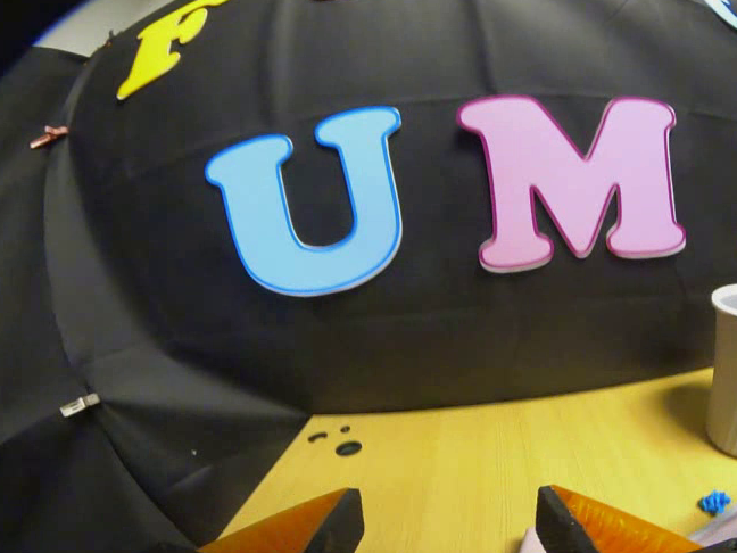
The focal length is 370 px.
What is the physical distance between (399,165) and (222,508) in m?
0.785

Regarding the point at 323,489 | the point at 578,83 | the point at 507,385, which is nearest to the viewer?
the point at 578,83

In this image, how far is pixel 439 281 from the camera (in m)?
0.535

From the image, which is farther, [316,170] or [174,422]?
[174,422]

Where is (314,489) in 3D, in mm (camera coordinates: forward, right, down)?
(485, -104, 376)

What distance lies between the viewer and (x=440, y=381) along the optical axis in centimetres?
59.1

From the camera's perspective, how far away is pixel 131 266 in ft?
2.130

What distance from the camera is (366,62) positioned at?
46.9 centimetres

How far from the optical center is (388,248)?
0.526 metres

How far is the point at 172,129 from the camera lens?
552 millimetres

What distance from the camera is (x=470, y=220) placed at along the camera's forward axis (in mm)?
499

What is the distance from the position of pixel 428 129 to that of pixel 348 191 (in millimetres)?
151

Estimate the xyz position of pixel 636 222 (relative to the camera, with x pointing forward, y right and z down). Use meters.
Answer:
(0.443, 0.397, -0.113)

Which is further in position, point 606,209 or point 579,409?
point 579,409

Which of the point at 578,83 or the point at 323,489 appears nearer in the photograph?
the point at 578,83

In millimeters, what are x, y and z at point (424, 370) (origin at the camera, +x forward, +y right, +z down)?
(590, 93, 180)

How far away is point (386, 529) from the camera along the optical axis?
0.370 metres

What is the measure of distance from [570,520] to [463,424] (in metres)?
0.549

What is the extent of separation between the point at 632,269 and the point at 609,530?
21.03 inches

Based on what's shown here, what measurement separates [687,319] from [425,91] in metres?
0.610

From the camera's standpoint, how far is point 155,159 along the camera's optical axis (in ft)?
1.882

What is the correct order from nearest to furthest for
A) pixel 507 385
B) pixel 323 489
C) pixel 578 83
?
1. pixel 578 83
2. pixel 323 489
3. pixel 507 385

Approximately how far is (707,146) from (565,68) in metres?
0.284
